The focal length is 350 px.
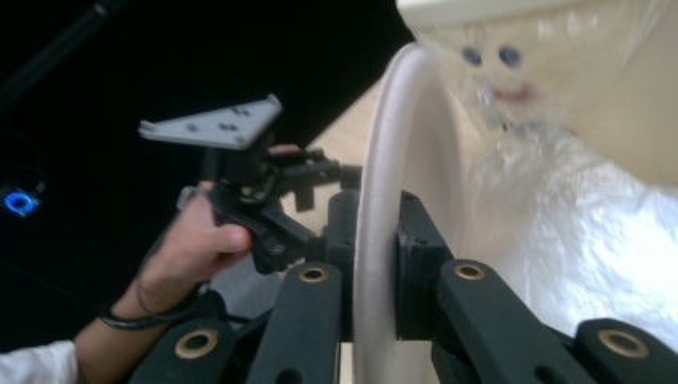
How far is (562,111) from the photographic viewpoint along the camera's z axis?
187mm

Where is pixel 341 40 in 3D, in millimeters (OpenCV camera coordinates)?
(11, -549, 1260)

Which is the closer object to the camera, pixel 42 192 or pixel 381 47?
pixel 42 192

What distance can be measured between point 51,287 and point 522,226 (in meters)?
1.419

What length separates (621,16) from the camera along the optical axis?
135 millimetres

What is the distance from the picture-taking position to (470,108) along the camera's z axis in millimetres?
225

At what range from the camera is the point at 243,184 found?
0.256 m

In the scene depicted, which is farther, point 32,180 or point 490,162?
point 32,180

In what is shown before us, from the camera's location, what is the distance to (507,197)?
0.249 meters

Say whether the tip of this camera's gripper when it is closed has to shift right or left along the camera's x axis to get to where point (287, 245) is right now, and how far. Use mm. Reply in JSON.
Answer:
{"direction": "left", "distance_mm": 44}

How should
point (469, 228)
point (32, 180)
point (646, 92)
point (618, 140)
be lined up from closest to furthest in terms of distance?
point (646, 92) < point (618, 140) < point (469, 228) < point (32, 180)

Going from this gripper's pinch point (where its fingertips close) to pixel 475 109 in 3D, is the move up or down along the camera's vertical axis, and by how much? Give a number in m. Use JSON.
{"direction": "up", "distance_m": 0.059}

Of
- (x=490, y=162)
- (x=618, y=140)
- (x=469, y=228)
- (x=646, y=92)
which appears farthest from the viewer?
(x=490, y=162)

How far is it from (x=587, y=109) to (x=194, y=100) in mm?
1177

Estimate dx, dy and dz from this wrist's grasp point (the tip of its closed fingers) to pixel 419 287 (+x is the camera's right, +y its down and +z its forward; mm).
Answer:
(9, 14, -38)

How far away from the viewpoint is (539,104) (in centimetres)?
18.7

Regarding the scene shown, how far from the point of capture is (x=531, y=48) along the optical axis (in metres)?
0.168

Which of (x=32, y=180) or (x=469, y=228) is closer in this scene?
(x=469, y=228)

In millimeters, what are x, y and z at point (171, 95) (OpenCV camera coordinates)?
(-539, -313, 1120)

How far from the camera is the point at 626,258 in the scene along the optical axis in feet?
0.602

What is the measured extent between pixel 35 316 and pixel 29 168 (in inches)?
18.46

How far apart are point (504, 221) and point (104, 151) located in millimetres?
1236

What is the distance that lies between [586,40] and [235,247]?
0.230 metres

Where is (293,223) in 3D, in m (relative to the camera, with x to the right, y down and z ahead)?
(-0.032, 0.022, 0.244)

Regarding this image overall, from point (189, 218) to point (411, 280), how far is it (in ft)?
0.764

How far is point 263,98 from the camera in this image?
4.027 feet

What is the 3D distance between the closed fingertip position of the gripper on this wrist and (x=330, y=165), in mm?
182
